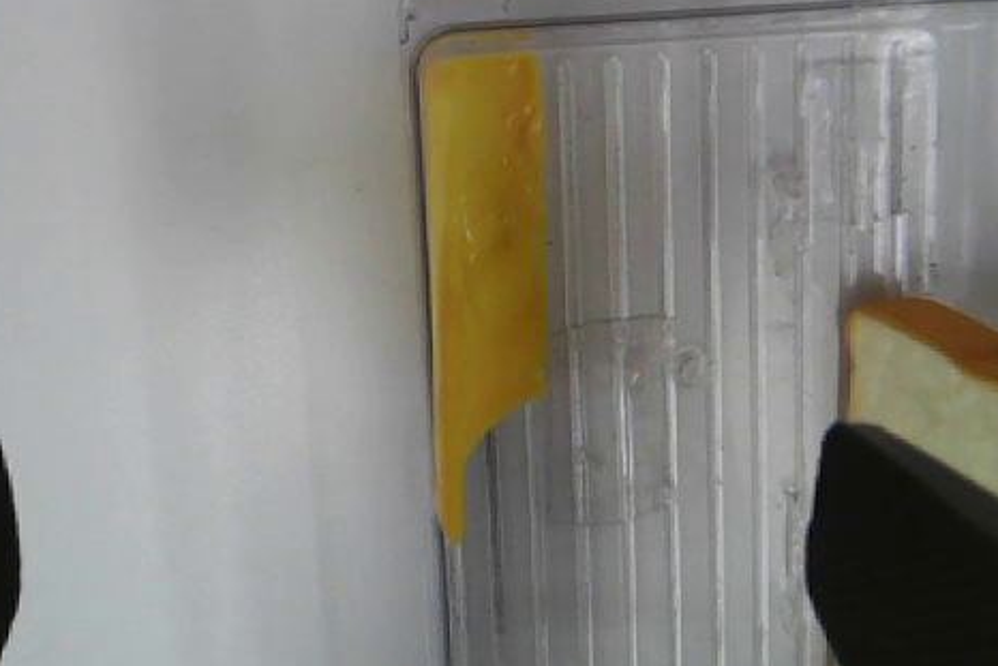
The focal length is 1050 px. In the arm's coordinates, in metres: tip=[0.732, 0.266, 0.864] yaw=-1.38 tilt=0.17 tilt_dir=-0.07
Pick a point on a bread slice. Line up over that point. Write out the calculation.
Bread slice: at (936, 380)
Where the gripper would land: (376, 246)
Gap right in the picture ≈ 0.118 m
Gap up in the picture ≈ -0.019 m
Picture right, in the arm's axes = (cos(yaw), sin(yaw)) = (cos(-1.38), sin(-1.38)) = (0.190, -0.982)
Picture up, in the arm's axes = (-sin(yaw), cos(yaw)) = (0.982, 0.190)
Move = gap right · picture right + gap up · picture up = 0.118 · (0.190, -0.982) + (-0.019) · (0.982, 0.190) = (0.004, -0.119) m
Goal = tip + move = (0.732, 0.266) + (0.004, -0.119) = (0.736, 0.147) m
Distance to move = √(0.004² + (-0.119)²) = 0.119 m
Lined up already (within 0.02 m)? 0.119 ≥ 0.02, so no
